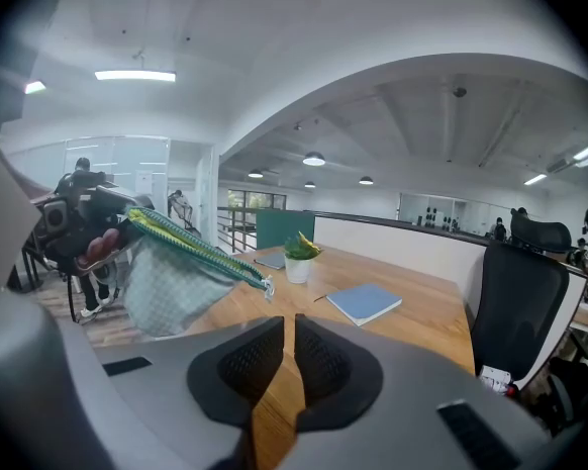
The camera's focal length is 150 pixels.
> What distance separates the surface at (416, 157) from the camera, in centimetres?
approximately 383.3 cm
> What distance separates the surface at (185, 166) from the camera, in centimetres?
approximately 295.5 cm
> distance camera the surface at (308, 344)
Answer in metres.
approximately 0.080 m
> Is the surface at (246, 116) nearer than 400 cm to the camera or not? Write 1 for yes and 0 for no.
1
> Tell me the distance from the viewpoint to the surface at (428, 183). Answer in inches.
approximately 149.5 in
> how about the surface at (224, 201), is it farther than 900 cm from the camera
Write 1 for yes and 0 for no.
0
